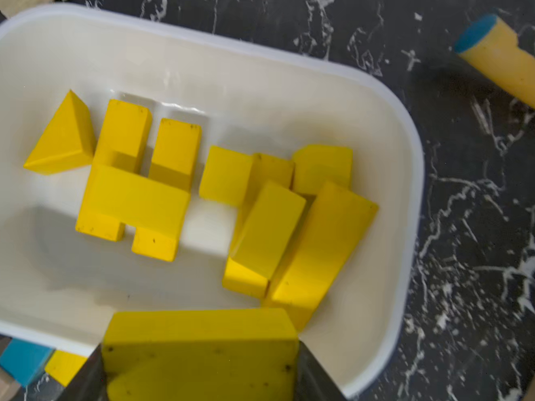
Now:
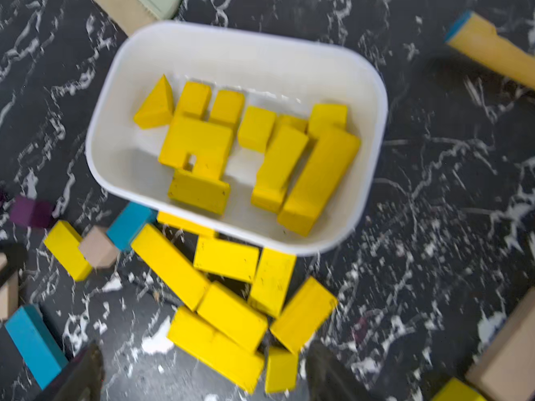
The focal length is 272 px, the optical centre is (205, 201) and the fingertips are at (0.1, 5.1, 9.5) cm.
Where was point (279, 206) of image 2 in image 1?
[264, 291]
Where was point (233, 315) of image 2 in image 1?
out of view
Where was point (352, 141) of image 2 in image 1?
[365, 206]
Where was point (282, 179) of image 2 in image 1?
[269, 264]
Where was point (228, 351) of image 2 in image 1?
out of view
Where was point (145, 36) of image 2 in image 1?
[27, 30]
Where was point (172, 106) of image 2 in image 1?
[90, 139]
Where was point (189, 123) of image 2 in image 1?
[120, 178]
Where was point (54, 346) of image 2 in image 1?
out of view
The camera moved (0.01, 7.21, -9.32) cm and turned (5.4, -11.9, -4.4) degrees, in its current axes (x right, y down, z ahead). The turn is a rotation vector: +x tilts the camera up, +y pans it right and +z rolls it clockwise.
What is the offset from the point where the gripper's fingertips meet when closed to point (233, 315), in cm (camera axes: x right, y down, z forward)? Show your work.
Same point in image 1: out of view, so can't triangulate
Estimated depth ≈ 24.0 cm
Right of the camera ≈ 2.5 cm
Down from the camera ≈ 9.4 cm
Offset = (right, down, depth) - fingertips = (2.5, 9.4, 24.0) - (0.1, 5.1, 9.5) = (2.4, 4.3, 14.5) cm
Between the fingers? no
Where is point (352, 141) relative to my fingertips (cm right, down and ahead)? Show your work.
Same point in image 1: (365, 206)
Lens distortion: small
With the camera's turn undone = (365, 206) rotated by (-5.4, 11.9, 4.4) degrees = (453, 252)
Shift in y = 252 - 141 = 111 px
Pixels from centre = 252 - 201 = 51 px
Depth = (focal length * move down - pixels from centre * move ahead) / shift = (272 * 7.21 - 51 * (-9.32)) / 111 = (1961.12 - (-475.32)) / 111 = 2436.44 / 111 = 21.9 cm
Right of the camera ≈ 11.8 cm
Down from the camera ≈ -4.5 cm
Offset = (right, down, depth) - fingertips = (11.8, -4.5, 21.9) - (0.1, 5.1, 9.5) = (11.7, -9.6, 12.4) cm
Between the fingers? no
